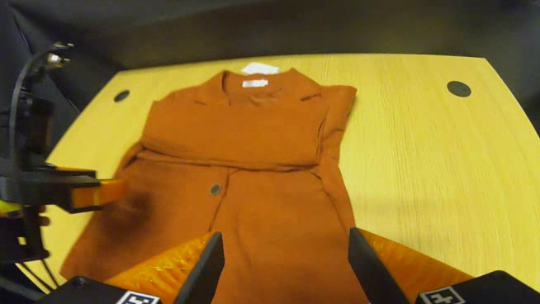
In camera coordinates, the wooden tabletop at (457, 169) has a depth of 325 mm.
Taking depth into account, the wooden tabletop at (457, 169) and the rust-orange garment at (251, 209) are 307 mm apart.
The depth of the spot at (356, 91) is 451 mm.
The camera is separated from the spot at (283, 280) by 284 mm.
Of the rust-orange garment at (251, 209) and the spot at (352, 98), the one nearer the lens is the rust-orange garment at (251, 209).
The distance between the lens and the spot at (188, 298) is 90 mm.
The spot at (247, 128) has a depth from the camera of 459 mm.
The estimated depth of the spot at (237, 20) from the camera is 509 mm.
